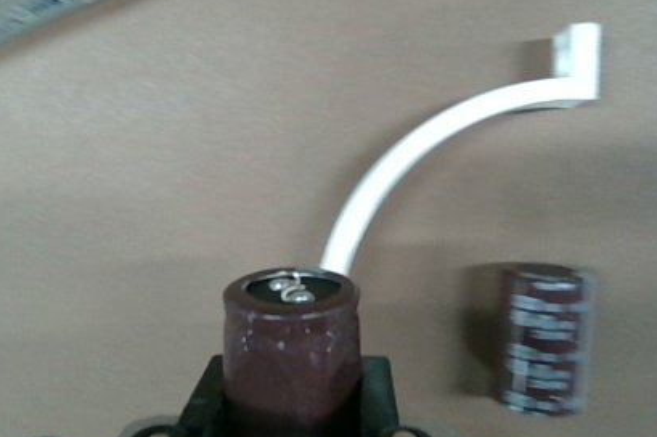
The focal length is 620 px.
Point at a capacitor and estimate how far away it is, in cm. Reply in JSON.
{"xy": [546, 315], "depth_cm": 20.0}
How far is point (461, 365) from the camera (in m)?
0.23
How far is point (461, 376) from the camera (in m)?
0.23
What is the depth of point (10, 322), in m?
0.24
